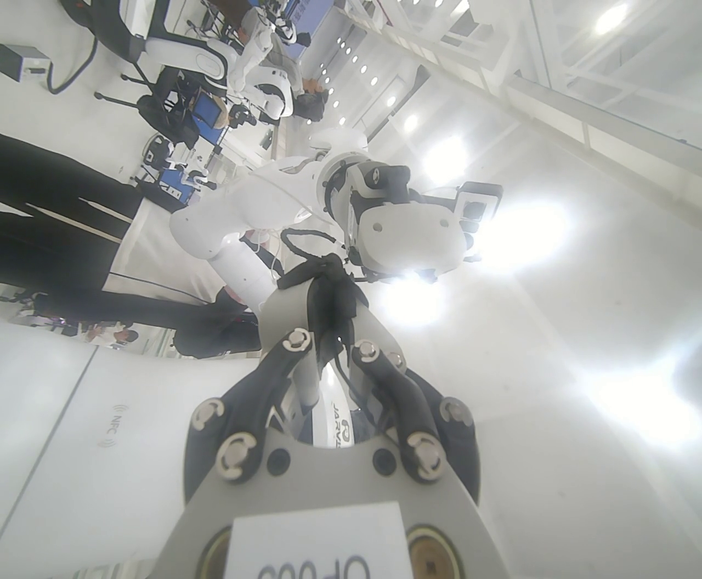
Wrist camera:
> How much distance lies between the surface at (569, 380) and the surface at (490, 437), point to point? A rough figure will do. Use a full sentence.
Between the surface at (569, 380) and the surface at (490, 437), the distance is 5ft.
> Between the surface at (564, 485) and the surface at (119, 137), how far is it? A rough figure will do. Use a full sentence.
Measured in 3D, the distance from the surface at (119, 137) to the surface at (564, 485) is 24ft.
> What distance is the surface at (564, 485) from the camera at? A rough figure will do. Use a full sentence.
The depth of the surface at (564, 485) is 11ft.
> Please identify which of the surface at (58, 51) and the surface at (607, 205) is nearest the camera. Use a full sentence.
Comparing the surface at (58, 51) with the surface at (607, 205), the nearer to the camera is the surface at (58, 51).
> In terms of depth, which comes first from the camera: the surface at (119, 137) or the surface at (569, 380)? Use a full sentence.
Looking at the surface at (119, 137) and the surface at (569, 380), what sits nearer the lens is the surface at (119, 137).
